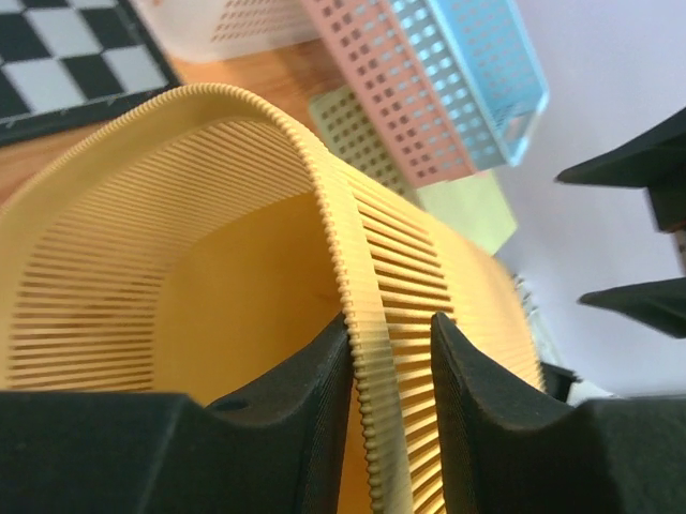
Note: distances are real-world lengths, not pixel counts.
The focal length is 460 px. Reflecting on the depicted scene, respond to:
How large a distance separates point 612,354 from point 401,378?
803 millimetres

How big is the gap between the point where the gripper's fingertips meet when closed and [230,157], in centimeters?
11.5

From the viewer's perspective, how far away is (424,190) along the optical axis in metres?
0.523

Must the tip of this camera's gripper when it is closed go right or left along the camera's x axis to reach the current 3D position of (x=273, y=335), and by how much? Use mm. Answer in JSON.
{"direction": "left", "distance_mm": 51}

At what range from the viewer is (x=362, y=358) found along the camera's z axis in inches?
4.64

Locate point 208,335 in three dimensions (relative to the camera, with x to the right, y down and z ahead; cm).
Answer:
(-7.0, 4.1, 25.1)

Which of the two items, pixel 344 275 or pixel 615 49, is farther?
pixel 615 49

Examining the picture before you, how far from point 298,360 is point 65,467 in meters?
0.069

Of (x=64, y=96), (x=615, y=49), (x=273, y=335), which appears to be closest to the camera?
(x=273, y=335)

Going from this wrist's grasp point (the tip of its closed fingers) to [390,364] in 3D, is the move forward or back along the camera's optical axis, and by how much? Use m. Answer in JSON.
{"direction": "back", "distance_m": 0.021}

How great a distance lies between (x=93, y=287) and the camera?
9.33 inches

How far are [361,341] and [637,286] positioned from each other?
22.8cm

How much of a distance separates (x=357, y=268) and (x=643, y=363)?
2.717 ft

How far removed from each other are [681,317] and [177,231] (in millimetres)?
303

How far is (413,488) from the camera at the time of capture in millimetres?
121

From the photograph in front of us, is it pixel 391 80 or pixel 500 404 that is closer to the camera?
pixel 500 404

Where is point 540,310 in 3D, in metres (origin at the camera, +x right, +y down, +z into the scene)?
(0.364, 0.098, 0.815)

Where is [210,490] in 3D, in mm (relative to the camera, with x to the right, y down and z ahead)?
(-12, 21, 42)

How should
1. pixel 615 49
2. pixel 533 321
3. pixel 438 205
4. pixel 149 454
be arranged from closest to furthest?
pixel 149 454
pixel 438 205
pixel 615 49
pixel 533 321

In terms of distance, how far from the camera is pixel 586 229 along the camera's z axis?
0.703 meters

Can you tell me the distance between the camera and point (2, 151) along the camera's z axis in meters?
0.344

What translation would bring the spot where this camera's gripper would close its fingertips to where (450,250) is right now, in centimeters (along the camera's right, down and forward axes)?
(3.3, -2.3, 5.9)

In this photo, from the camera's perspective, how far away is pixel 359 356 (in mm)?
118

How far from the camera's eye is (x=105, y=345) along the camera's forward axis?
0.239 m

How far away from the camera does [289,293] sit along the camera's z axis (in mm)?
242

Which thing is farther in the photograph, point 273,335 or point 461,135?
point 461,135

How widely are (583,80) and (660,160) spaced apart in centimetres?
38.4
